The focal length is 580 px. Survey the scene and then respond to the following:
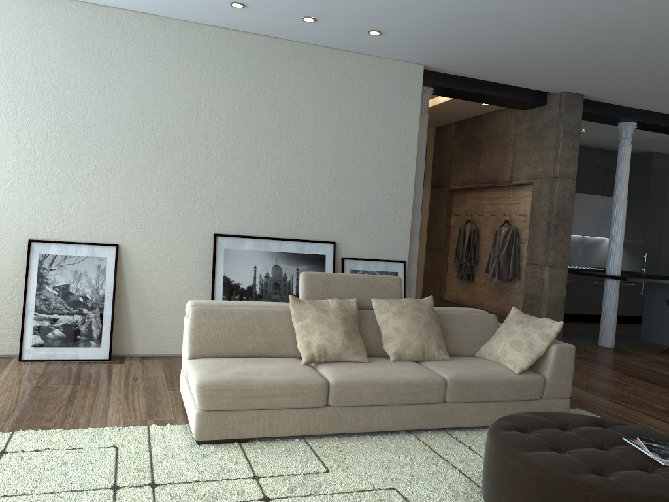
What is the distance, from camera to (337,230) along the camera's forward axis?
18.8 feet

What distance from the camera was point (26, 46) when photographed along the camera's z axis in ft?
15.5

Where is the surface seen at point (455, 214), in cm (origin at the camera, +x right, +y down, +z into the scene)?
(182, -56, 876)

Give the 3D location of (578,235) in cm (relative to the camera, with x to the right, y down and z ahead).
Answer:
(442, -28, 1050)

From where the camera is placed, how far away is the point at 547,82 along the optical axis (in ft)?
20.4

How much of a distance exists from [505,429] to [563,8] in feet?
10.2

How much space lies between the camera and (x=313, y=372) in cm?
352

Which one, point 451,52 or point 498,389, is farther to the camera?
point 451,52

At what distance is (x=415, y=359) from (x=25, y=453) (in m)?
2.40

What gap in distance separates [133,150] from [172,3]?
1261mm

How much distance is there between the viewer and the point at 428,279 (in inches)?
361

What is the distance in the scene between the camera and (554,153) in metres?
6.61

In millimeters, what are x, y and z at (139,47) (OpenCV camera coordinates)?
(-1685, -1758, 5005)

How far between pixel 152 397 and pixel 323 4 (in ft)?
10.5

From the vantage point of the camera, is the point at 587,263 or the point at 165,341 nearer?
the point at 165,341

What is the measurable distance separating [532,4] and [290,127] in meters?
2.34

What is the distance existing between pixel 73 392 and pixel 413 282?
3705 millimetres

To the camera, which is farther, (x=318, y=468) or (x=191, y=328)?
(x=191, y=328)

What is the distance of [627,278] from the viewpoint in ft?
22.9

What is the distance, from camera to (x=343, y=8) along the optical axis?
14.9ft

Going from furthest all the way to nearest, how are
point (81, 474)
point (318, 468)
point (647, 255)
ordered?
point (647, 255), point (318, 468), point (81, 474)

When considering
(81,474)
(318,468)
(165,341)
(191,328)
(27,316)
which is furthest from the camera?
(165,341)

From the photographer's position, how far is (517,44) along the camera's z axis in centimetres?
508
